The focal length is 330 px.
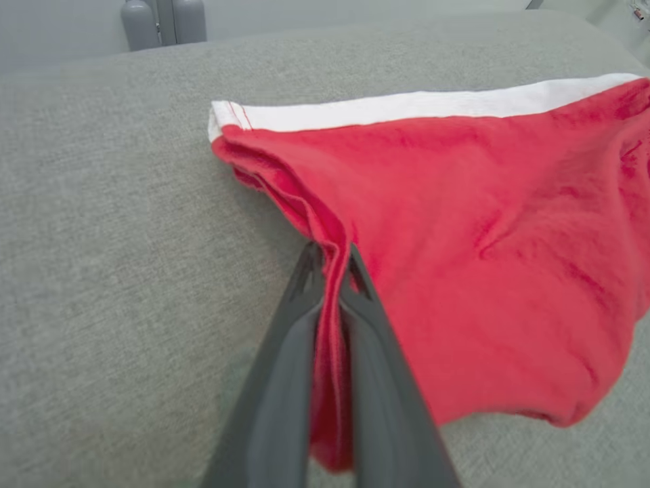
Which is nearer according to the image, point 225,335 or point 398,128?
point 225,335

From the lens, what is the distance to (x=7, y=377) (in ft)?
0.346

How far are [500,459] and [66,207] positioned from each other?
0.209m

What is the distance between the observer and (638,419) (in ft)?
0.541

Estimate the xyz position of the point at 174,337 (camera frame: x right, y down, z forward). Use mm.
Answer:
(-57, 35, 124)

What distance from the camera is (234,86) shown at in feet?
0.645

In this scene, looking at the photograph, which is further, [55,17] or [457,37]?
[55,17]

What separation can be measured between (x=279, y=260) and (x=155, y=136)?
3.60 inches

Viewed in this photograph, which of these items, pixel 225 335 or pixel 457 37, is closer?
pixel 225 335

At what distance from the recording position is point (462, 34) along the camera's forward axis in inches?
12.37

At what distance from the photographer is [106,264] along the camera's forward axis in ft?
0.425

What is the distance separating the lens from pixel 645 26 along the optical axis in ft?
6.047

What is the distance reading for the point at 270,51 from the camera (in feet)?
0.741

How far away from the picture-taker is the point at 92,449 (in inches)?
4.08

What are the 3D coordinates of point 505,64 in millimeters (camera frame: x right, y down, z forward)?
(167, -166, 298)

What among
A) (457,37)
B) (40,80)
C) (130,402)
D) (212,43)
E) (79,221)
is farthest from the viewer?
(457,37)

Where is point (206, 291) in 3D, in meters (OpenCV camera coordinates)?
(-0.048, 0.019, 0.134)

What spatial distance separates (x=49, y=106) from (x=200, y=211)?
10.1cm

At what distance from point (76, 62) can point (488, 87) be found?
0.960ft

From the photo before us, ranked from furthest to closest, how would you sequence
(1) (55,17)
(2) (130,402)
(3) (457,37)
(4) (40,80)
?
(1) (55,17) → (3) (457,37) → (4) (40,80) → (2) (130,402)

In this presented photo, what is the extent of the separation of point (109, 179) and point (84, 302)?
0.058 meters

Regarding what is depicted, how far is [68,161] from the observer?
146 mm

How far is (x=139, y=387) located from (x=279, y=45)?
0.750 ft
